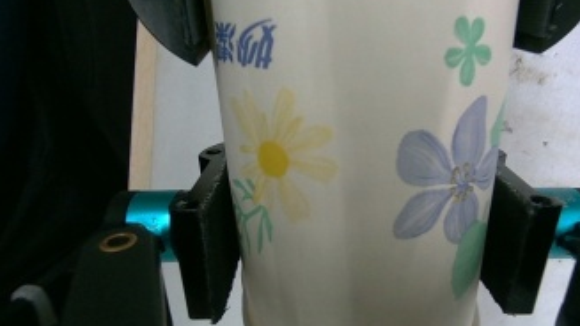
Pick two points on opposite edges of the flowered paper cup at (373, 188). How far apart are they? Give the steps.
True span: about 4.2 cm
Edge pixels: (233, 188), (490, 188)
Span in the image = 490 - 233 = 257 px
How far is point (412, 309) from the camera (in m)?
0.061
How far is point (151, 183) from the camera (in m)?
0.175
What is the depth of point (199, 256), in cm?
6.7
